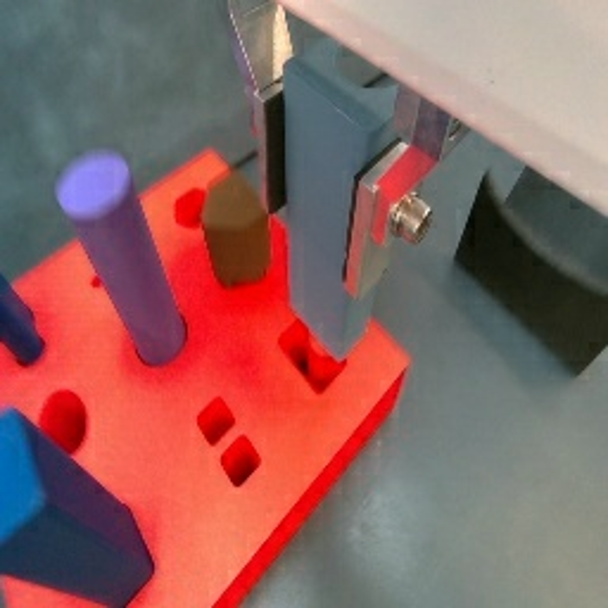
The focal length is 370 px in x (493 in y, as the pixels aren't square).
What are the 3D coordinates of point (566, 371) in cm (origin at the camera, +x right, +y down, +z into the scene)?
(21.2, 3.8, 28.9)

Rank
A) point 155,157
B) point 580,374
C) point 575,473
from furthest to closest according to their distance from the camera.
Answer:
point 155,157 → point 580,374 → point 575,473

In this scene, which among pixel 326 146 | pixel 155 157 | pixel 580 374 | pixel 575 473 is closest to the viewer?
pixel 326 146

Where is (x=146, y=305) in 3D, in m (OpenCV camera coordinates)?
(-0.084, -0.001, 0.208)

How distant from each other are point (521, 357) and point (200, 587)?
0.27m

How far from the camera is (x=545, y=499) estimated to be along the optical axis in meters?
0.25

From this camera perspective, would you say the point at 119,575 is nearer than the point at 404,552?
Yes

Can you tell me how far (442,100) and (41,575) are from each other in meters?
0.16

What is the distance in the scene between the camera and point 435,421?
274 millimetres

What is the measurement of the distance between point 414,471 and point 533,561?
0.08m

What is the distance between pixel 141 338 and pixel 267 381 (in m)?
0.08

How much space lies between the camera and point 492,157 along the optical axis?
0.41 m

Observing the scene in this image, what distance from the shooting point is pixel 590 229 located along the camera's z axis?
0.32 meters

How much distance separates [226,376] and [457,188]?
0.29 metres

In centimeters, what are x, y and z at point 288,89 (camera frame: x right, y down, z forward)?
(-0.3, -5.4, 12.3)

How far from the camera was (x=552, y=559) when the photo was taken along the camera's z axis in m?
0.23

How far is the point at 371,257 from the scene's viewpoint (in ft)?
0.43

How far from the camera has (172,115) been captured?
36.8 cm

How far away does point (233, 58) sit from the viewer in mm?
391

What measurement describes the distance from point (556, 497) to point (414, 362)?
4.48 inches

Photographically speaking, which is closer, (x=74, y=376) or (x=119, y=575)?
(x=119, y=575)

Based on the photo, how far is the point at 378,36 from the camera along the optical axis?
2.94 inches
